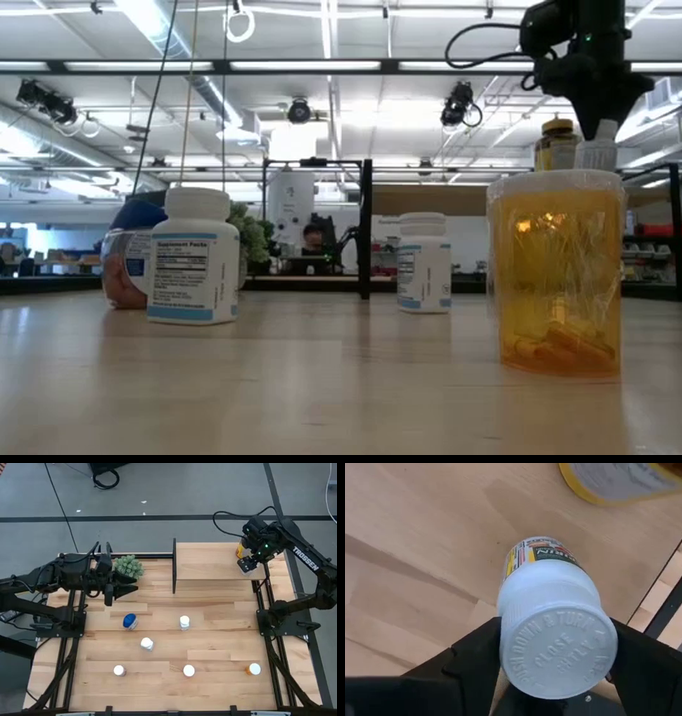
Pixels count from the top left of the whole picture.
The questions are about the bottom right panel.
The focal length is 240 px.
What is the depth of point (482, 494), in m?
0.162
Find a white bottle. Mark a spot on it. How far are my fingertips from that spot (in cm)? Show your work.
Where the fingertips would meet: at (555, 625), depth ≈ 10.9 cm
White bottle: at (555, 638), depth ≈ 8.3 cm
Forward = object depth - fingertip depth = 8.3 - 10.9 = -2.6 cm
Right of the fingertips ≈ -0.2 cm
Down from the fingertips ≈ 0.0 cm
Total distance = √(forward² + right² + down²) = √((-2.6)² + (-0.2)² + 0.0²) = 2.6 cm
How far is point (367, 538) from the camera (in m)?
0.163
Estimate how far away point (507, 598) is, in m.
0.103
